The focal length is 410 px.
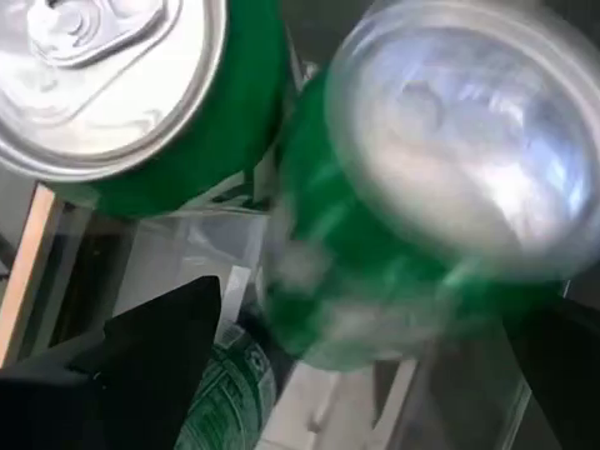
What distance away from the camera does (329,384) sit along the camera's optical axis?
0.188 meters

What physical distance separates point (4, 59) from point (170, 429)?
7.2 cm

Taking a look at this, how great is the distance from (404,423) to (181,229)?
13.8 cm

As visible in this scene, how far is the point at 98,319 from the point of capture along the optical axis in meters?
0.200

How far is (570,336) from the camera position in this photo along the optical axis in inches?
3.02

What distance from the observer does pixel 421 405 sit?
18.3 centimetres

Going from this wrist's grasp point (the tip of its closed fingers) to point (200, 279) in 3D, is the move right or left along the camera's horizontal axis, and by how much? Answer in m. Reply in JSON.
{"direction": "left", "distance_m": 0.042}

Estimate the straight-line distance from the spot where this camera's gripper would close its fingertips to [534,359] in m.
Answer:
0.043

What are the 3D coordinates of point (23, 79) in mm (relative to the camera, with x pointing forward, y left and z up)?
(66, 44, 23)

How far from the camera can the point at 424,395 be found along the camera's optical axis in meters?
0.183

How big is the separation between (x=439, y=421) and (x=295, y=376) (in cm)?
7.0

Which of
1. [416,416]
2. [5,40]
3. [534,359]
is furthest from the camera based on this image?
[416,416]

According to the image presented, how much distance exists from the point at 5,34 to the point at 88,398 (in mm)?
57

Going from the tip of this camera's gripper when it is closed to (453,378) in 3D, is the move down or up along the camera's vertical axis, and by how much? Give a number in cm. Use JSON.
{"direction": "down", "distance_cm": 5.0}

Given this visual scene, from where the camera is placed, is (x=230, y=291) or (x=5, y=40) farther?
(x=230, y=291)

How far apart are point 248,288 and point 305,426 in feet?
0.233

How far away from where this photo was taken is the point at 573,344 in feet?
0.249

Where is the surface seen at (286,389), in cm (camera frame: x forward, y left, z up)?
(18.9, 0.6, -7.7)

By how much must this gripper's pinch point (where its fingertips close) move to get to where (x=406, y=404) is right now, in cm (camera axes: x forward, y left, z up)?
(7.6, -3.2, -6.3)

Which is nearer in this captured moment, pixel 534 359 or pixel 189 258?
pixel 534 359

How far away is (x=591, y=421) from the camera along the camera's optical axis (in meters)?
0.072

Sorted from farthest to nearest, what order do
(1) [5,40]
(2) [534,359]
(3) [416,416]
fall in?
(3) [416,416], (2) [534,359], (1) [5,40]

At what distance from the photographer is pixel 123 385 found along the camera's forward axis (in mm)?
66

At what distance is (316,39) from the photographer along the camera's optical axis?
0.184 metres

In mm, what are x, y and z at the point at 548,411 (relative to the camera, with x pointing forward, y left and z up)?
(84, -54, -41)

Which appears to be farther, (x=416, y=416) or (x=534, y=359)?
(x=416, y=416)

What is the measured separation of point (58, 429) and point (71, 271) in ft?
0.555
